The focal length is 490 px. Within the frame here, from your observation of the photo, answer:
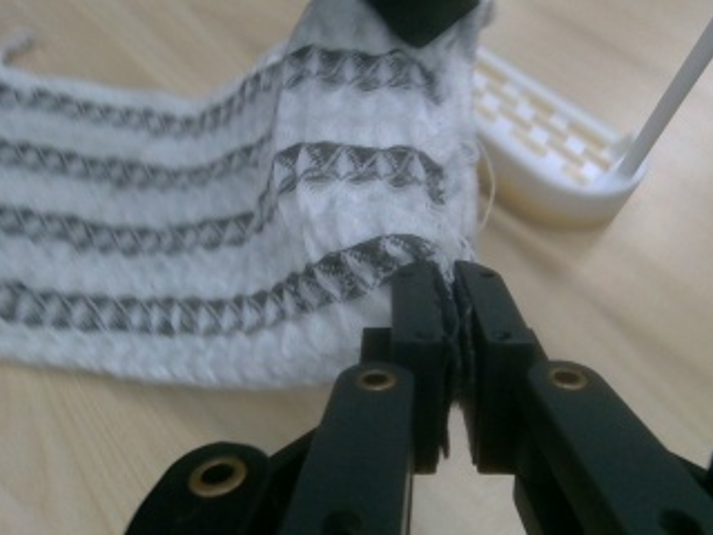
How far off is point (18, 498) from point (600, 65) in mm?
346

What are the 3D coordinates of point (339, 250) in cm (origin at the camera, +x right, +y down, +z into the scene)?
(-0.3, -0.3, 9.6)

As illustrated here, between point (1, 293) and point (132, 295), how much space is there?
48 millimetres

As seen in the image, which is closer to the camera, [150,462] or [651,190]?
[150,462]

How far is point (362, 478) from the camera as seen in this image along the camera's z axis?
5.2 centimetres

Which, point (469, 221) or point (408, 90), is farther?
point (408, 90)

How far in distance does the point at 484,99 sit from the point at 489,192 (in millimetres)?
55

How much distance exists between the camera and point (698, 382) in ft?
0.580

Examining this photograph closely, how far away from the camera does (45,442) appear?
162 millimetres

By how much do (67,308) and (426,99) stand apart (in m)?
0.151

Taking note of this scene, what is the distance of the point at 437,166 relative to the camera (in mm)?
111

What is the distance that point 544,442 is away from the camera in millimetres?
58

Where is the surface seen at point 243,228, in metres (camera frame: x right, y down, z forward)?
(-0.046, -0.016, 0.203)

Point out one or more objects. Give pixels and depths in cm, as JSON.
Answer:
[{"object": "rack", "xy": [553, 150], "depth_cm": 22.6}, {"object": "cloth", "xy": [203, 235], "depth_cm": 20.5}]

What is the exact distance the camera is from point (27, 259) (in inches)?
7.84

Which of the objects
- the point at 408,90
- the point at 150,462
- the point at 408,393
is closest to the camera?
the point at 408,393

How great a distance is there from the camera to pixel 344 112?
4.78 inches

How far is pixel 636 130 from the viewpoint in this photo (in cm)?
25.6
